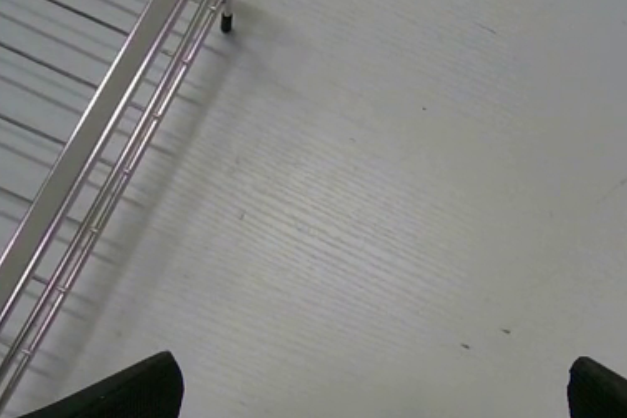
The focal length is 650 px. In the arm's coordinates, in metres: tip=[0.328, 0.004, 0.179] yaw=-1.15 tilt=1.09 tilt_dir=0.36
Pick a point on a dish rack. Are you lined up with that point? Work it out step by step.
Dish rack: pixel (40, 22)
Spot straight below the gripper: (348, 402)
Offset right in the image: about -0.158 m
Offset up in the image: about 0.187 m
Image right, in the arm's axes = (cos(yaw), sin(yaw)) = (cos(-1.15), sin(-1.15)) = (0.408, -0.913)
Image up, in the arm's axes = (-sin(yaw), cos(yaw)) = (0.913, 0.408)
Move = offset right * image right + offset up * image up = -0.158 * (0.408, -0.913) + 0.187 * (0.913, 0.408) = (0.106, 0.221) m
Target = tip + move = (0.328, 0.004) + (0.106, 0.221) = (0.434, 0.225) m
Length of the move = sqrt(0.106^2 + 0.221^2) = 0.245 m
Lined up (within 0.02 m)? 0.245 >= 0.02, so no
